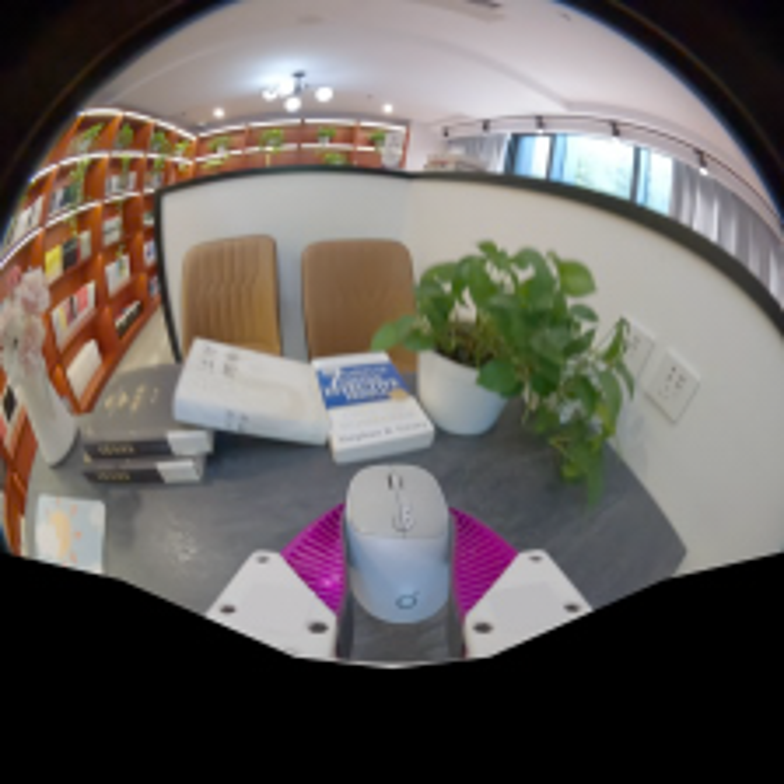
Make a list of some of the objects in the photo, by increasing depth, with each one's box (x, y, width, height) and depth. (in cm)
1. white book: [175, 340, 154, 104]; 35.0 cm
2. green potted plant: [371, 242, 263, 258]; 37.8 cm
3. white wall socket: [623, 318, 31, 60]; 39.5 cm
4. white flower vase: [416, 350, 92, 84]; 41.6 cm
5. white book: [312, 354, 122, 112]; 43.3 cm
6. brown chair: [301, 238, 115, 133]; 96.2 cm
7. brown chair: [182, 234, 98, 123]; 102.3 cm
8. gray curtain: [448, 133, 63, 39]; 268.1 cm

